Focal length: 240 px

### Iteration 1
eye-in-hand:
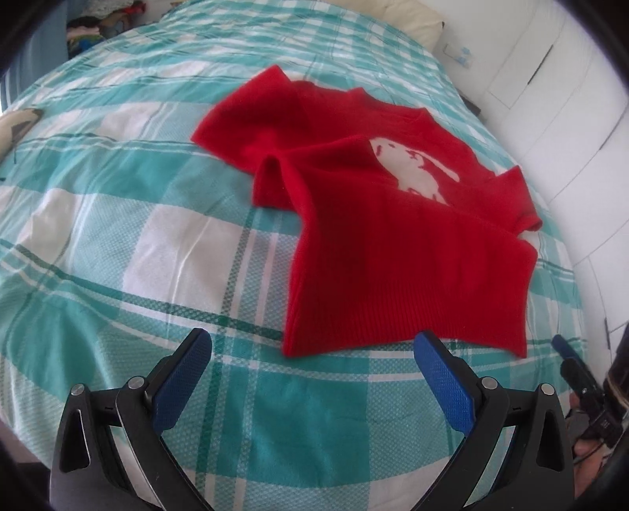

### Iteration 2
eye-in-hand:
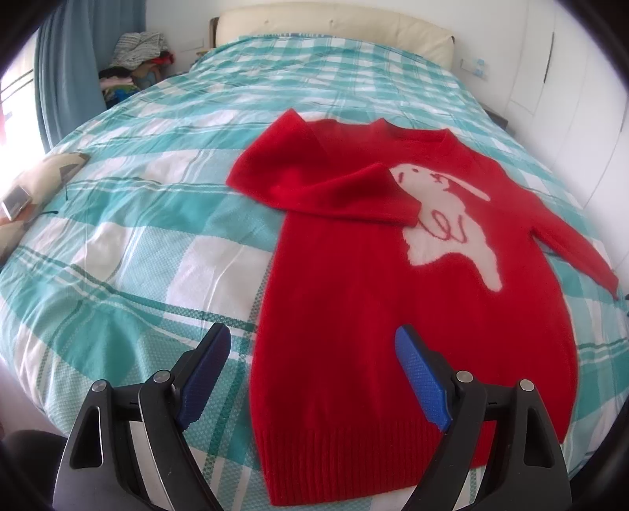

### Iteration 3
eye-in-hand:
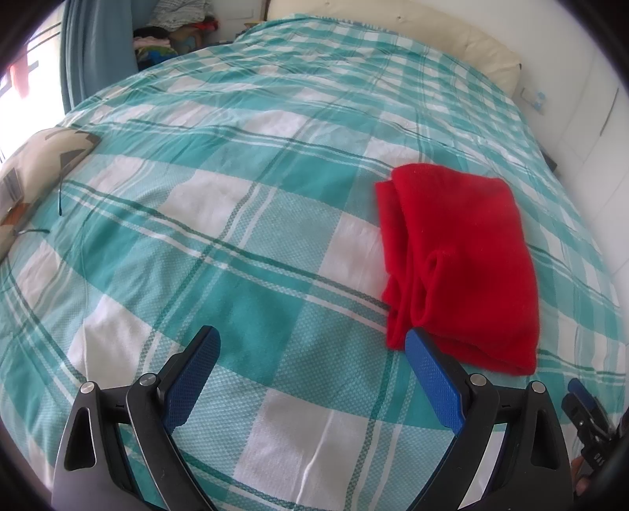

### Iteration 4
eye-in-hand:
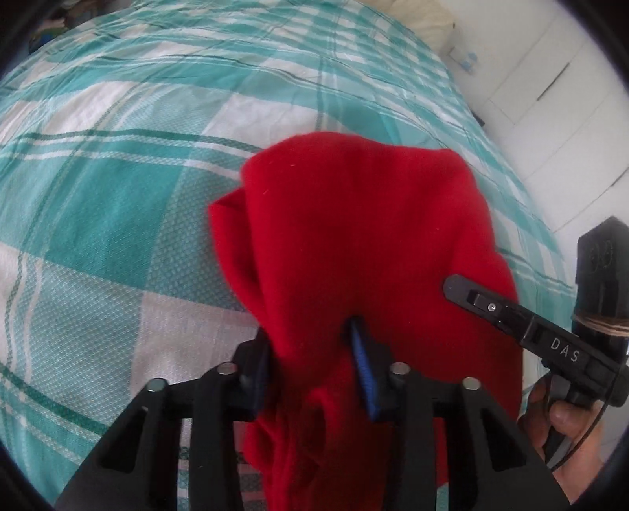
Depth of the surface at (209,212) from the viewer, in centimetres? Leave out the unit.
11.2
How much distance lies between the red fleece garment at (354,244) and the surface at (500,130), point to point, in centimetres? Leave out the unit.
193.4
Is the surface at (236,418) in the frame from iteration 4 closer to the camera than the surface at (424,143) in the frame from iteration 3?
yes
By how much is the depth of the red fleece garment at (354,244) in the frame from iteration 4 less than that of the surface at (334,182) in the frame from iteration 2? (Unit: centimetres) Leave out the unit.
12.5
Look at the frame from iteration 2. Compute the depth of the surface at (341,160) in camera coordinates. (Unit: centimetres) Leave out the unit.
28.9
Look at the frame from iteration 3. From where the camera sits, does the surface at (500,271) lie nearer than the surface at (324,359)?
no
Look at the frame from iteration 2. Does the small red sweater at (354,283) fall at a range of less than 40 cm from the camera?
yes
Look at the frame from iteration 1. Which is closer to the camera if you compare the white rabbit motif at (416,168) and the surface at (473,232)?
surface at (473,232)
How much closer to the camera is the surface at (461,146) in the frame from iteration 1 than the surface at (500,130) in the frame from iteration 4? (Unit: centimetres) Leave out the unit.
80.4
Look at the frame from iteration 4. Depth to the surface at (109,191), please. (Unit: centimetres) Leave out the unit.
9.4
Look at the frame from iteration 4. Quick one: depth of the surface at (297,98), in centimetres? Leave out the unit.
18.9
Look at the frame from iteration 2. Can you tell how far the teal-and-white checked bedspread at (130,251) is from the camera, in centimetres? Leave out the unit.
20.1
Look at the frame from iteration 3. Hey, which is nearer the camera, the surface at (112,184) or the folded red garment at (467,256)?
folded red garment at (467,256)
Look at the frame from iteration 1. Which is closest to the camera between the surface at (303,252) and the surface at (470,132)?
surface at (303,252)
